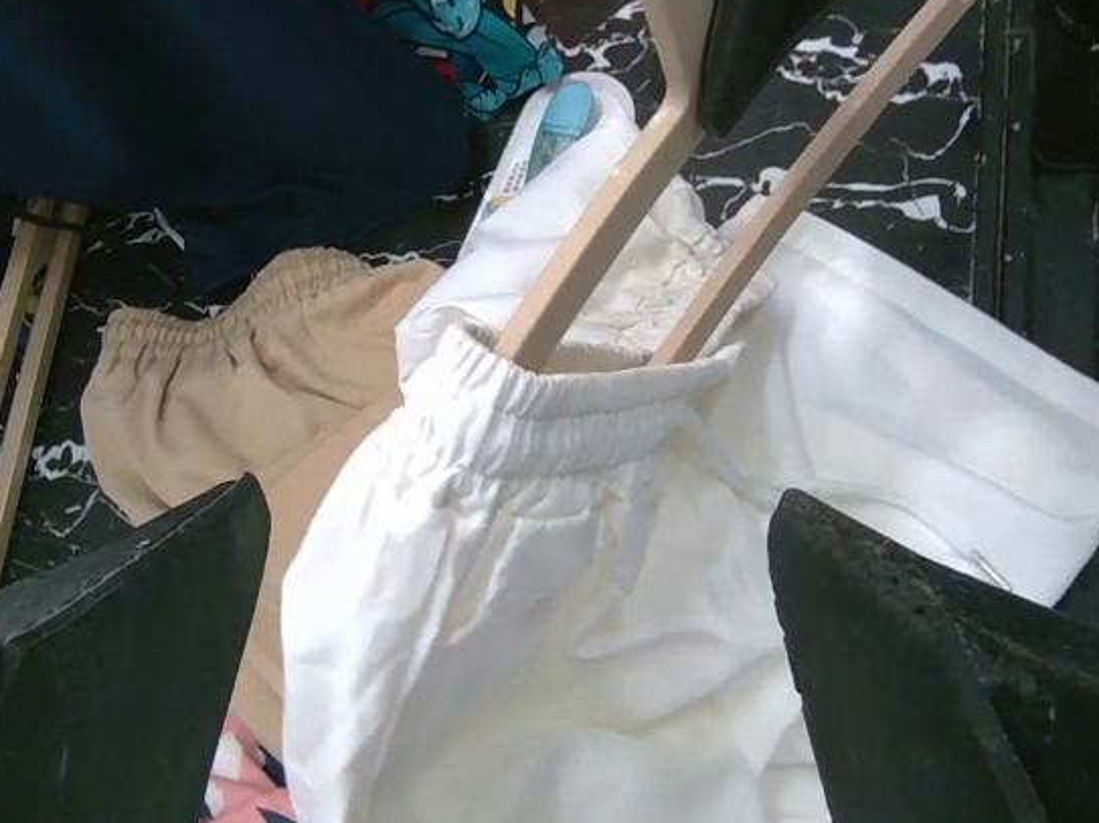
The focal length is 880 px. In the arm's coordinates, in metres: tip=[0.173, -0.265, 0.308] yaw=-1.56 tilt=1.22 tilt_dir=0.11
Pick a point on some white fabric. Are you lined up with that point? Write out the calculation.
White fabric: pixel (594, 656)
Going straight down, the gripper lands at: (656, 606)
Offset right in the image ~ -0.022 m
Offset up in the image ~ -0.018 m
Image right, in the arm's axes = (cos(yaw), sin(yaw)) = (cos(-1.56), sin(-1.56)) = (0.011, -1.000)
Image up, in the arm's axes = (-sin(yaw), cos(yaw)) = (1.000, 0.011)
Move = offset right * image right + offset up * image up = -0.022 * (0.011, -1.000) + (-0.018) * (1.000, 0.011) = (-0.018, 0.022) m
Goal = tip + move = (0.173, -0.265) + (-0.018, 0.022) = (0.155, -0.243) m
Distance to move = sqrt((-0.018)**2 + 0.022**2) = 0.028 m
Lined up (within 0.02 m)? 0.028 >= 0.02, so no
